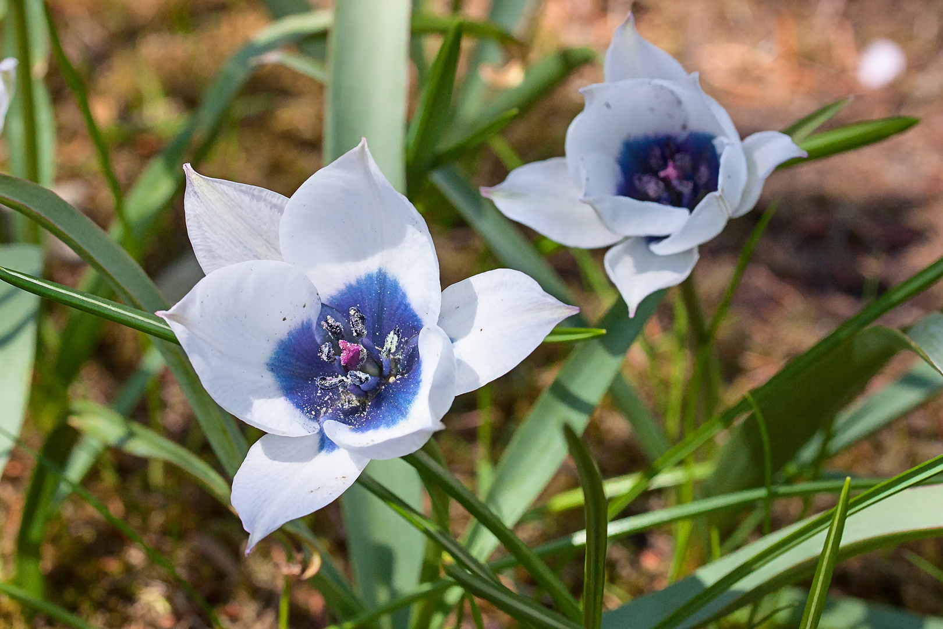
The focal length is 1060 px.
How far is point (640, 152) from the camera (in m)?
0.183
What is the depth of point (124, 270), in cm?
15.6
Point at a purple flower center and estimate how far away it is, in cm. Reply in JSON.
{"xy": [670, 169], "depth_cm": 17.9}
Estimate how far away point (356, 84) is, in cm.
20.0
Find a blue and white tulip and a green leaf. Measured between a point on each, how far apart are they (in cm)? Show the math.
Blue and white tulip: pixel (337, 329), depth ≈ 15.0 cm
Green leaf: pixel (556, 412), depth ≈ 18.2 cm
Offset across the image ≈ 3.7 cm
Depth offset = 18.2 − 15.0 = 3.2 cm
Total distance = √(offset across the image² + depth offset²) = √(3.7² + 3.2²) = 4.9 cm
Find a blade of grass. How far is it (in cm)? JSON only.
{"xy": [497, 532], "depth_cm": 15.1}
